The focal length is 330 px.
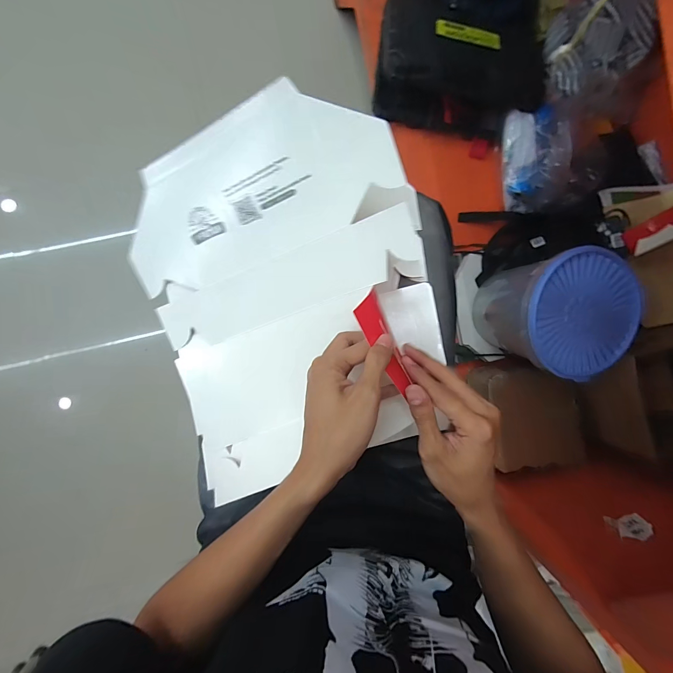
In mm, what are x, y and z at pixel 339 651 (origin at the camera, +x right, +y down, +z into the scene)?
(2, 204, 211)

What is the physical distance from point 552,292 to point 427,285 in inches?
14.13

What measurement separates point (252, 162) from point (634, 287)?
2.383ft

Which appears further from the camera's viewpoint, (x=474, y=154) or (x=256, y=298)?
(x=474, y=154)

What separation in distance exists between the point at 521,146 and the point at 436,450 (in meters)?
0.80

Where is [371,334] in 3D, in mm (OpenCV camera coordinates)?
(31, -2, 284)

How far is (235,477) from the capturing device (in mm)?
338

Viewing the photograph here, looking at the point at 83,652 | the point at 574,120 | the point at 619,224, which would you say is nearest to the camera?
the point at 83,652

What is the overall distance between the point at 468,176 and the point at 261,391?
812 millimetres

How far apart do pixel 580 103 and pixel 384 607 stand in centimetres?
115.1

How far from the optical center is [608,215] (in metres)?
0.78

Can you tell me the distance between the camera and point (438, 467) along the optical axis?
0.925 ft

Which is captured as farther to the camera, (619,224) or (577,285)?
(619,224)

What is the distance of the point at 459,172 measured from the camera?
2.807 feet

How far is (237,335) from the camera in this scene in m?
0.36

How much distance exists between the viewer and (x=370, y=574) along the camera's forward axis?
0.28 m

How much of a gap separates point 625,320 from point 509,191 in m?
0.38

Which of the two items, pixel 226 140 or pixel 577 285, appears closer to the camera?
pixel 226 140

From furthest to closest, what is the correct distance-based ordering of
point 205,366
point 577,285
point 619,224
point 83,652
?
1. point 619,224
2. point 577,285
3. point 205,366
4. point 83,652

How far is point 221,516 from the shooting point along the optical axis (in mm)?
381

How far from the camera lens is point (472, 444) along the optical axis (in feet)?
0.88

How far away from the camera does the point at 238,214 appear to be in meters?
0.32

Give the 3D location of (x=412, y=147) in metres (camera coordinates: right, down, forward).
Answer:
(0.190, -0.474, 0.821)
